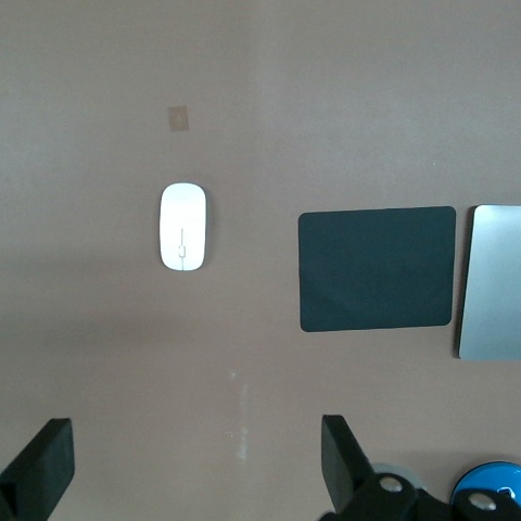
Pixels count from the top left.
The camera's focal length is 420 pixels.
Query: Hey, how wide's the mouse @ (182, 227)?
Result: 6.0 centimetres
